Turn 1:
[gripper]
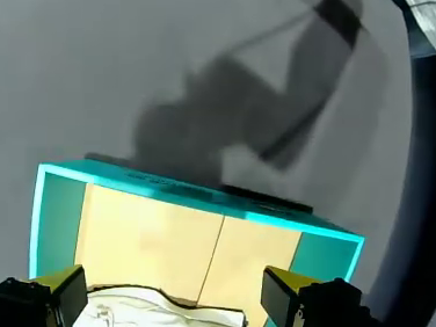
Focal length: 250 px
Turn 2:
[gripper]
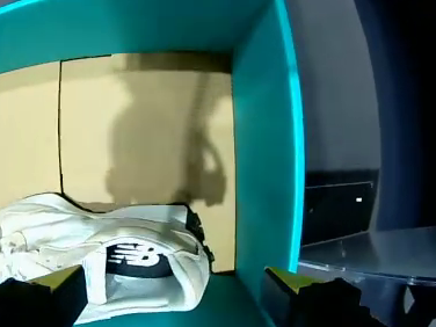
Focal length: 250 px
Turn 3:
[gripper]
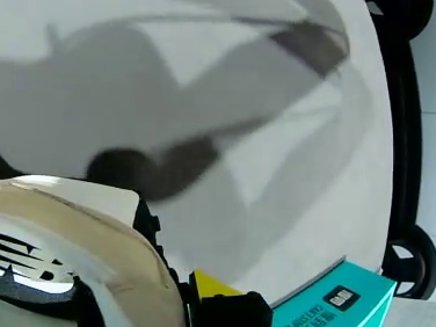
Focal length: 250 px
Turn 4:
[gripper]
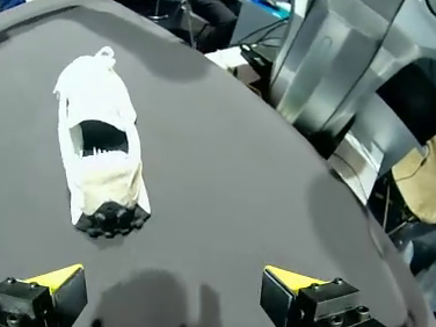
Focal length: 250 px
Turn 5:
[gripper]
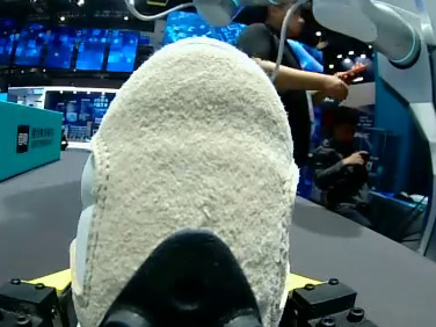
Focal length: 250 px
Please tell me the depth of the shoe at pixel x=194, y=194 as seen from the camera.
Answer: around 6.6 cm
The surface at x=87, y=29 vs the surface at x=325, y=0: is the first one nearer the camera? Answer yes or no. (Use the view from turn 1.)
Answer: yes
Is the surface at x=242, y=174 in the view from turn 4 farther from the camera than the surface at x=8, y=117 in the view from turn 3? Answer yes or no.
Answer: yes
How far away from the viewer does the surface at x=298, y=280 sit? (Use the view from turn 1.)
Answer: around 9.5 cm
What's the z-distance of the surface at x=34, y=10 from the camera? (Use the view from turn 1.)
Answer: around 28.5 cm
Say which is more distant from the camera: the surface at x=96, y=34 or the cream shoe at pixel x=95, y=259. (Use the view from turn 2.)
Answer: the surface at x=96, y=34
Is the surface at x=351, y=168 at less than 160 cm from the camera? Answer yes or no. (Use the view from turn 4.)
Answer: yes
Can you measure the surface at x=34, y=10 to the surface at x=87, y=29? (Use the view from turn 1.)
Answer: around 13.7 cm
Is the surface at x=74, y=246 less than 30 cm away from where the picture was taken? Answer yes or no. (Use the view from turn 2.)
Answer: yes
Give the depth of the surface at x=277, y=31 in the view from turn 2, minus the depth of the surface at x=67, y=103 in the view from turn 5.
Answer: -453.1 cm
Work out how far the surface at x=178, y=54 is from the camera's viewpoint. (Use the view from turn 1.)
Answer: around 34.3 cm
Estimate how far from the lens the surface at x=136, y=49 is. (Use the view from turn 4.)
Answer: around 47.0 cm
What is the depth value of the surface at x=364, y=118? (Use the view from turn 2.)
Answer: around 35.6 cm
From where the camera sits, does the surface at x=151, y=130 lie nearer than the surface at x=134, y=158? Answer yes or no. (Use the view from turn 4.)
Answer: no
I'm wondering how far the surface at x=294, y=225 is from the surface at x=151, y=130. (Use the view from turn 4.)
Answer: around 24.9 cm
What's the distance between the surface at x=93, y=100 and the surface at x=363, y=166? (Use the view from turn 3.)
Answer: around 49.8 cm
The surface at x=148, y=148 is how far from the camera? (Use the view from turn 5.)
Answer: around 6.8 cm
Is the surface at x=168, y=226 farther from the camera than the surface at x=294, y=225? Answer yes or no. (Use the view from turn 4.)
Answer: no
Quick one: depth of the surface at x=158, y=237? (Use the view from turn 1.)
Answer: around 34.1 cm
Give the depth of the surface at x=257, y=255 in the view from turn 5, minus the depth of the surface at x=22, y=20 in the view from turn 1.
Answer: -21.4 cm
